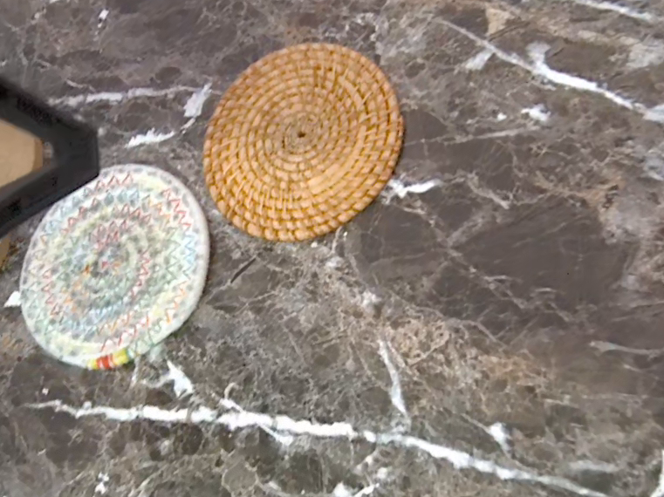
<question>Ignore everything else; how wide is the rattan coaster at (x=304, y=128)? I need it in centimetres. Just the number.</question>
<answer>10.6</answer>
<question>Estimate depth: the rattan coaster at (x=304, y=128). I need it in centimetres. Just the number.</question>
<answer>30.4</answer>
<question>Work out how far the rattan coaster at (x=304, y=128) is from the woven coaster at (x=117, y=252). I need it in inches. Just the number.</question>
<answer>4.5</answer>
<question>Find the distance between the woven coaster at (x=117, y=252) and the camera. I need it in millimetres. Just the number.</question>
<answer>307</answer>
